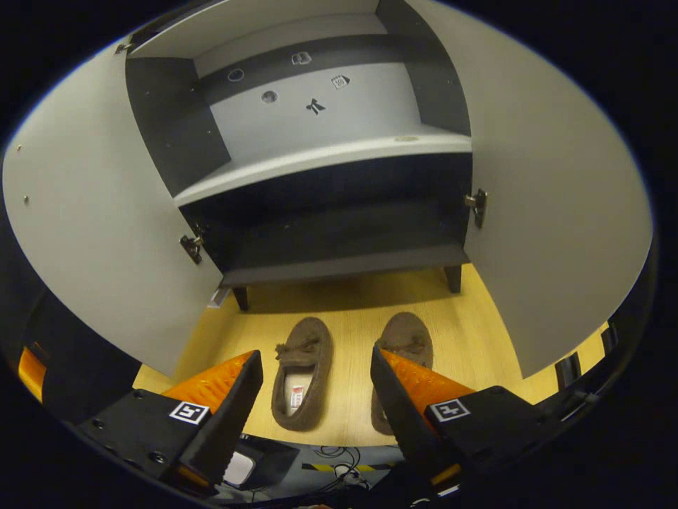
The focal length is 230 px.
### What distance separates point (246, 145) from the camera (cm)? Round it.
47 cm

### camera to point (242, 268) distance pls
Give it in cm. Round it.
41 cm

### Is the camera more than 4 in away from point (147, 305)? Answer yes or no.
Yes

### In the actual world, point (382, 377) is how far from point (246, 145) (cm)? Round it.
59 cm

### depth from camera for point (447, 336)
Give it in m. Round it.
0.35 m

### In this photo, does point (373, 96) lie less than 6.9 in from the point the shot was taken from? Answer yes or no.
No

